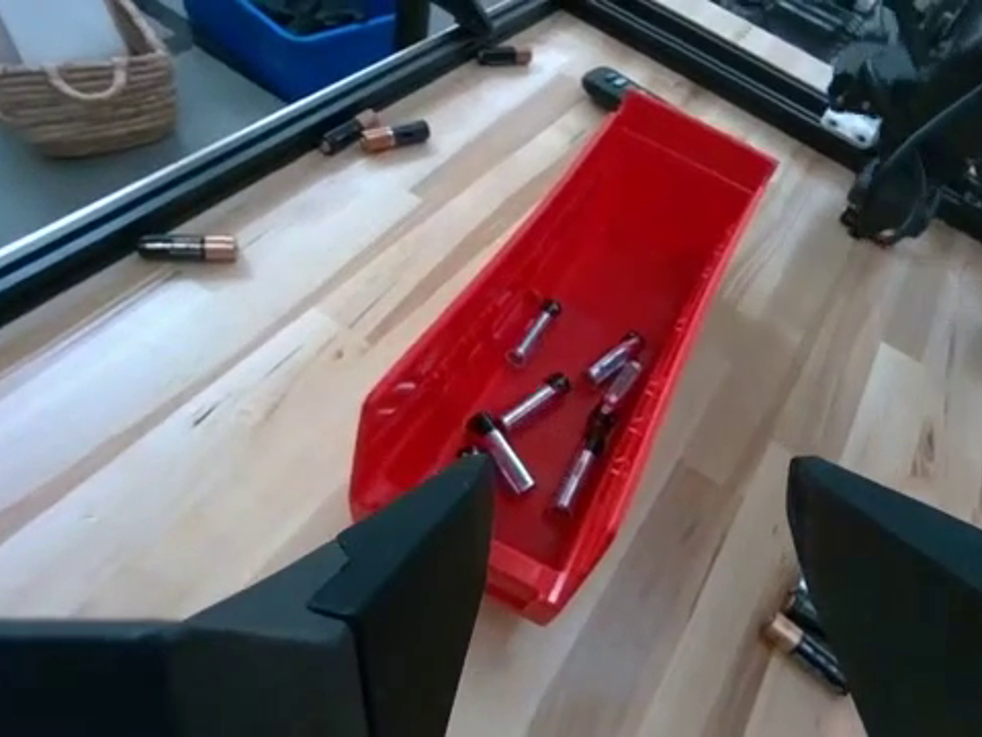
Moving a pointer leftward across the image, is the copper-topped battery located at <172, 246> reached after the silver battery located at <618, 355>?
yes
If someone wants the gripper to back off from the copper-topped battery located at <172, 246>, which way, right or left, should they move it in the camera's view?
right
